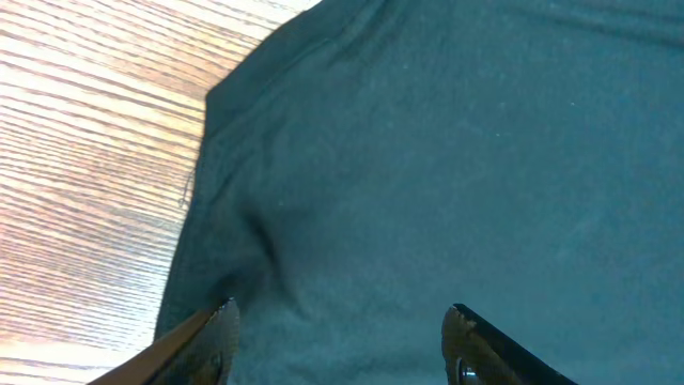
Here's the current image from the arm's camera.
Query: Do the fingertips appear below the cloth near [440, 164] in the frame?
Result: Yes.
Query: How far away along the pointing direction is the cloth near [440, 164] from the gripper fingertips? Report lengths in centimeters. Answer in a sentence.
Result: Depth-wise, along the approach, the cloth near [440, 164] lies in front of the fingers by 13.5cm.
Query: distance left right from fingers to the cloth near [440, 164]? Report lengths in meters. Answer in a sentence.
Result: The lateral offset of the cloth near [440, 164] from the gripper fingertips is 0.062m right.
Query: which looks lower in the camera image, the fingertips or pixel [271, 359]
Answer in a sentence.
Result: In the camera image, pixel [271, 359] appears lower than the fingertips.
